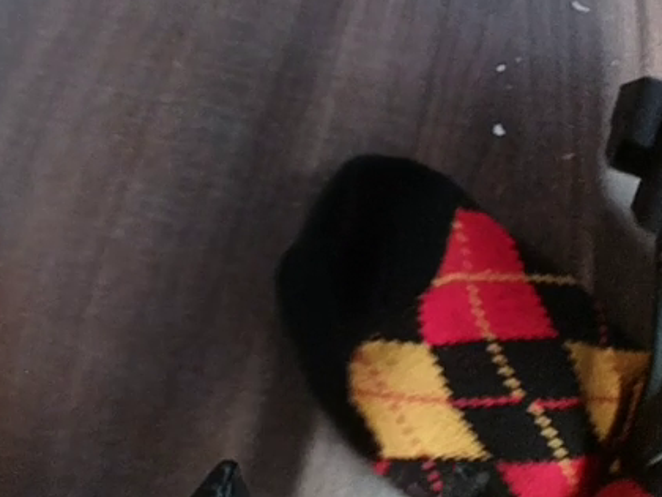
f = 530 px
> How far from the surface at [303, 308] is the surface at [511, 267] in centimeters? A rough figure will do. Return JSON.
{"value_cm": 6}
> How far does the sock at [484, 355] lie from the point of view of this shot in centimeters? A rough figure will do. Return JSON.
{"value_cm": 13}
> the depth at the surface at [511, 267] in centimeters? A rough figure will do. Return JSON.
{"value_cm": 14}
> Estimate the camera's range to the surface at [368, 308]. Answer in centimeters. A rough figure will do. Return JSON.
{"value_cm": 13}
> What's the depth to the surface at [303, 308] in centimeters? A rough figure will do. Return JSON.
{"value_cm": 13}
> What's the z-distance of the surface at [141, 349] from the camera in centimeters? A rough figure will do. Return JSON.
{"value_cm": 13}
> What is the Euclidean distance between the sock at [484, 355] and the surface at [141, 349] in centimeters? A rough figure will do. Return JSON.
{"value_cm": 9}
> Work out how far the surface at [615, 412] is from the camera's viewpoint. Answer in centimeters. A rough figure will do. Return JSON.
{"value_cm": 13}
